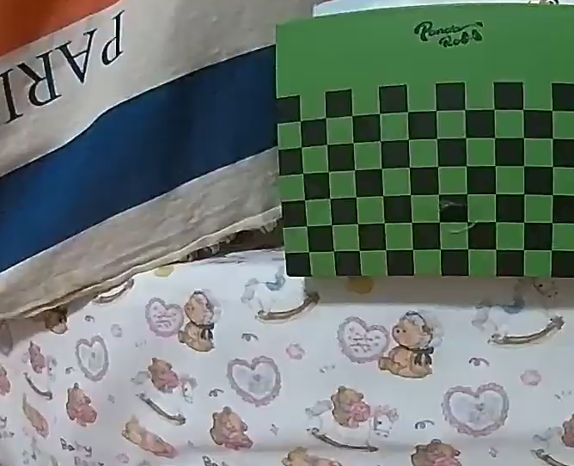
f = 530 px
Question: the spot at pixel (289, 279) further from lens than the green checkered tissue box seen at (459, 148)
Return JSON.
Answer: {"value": true}

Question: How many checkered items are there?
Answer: There is one checkered item.

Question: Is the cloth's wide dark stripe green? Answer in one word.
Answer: Blue.

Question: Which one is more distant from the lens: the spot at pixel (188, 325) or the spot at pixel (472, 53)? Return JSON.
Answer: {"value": "spot at pixel (188, 325)"}

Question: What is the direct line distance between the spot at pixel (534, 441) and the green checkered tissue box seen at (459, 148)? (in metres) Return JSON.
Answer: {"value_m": 0.164}

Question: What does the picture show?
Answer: A green and black checkered item and a striped cloth with lettering lie on a white fabric printed with teddy bears, rocking horses and hearts.

